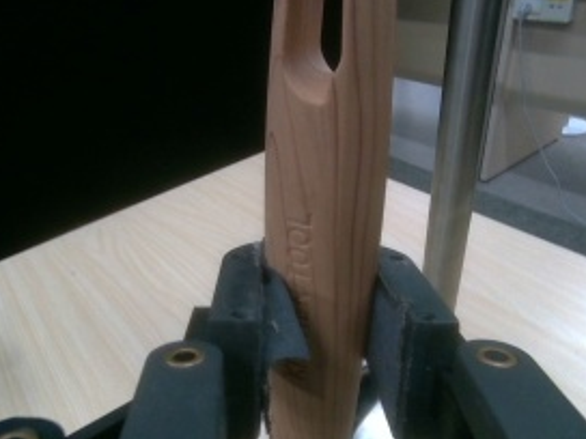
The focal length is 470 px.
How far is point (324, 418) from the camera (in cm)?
10.1
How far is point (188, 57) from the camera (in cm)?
91.5
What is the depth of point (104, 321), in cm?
44.9
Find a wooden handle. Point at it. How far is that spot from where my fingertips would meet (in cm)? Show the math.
Where the fingertips would meet: at (305, 285), depth ≈ 11.2 cm
Wooden handle: at (328, 112), depth ≈ 7.8 cm
Ahead = object depth − fingertip depth = 7.8 − 11.2 = -3.4 cm
Right of the fingertips ≈ 0.1 cm
Down from the fingertips ≈ -3.1 cm
Distance = √(ahead² + right² + down²) = √((-3.4)² + 0.1² + (-3.1)²) = 4.6 cm
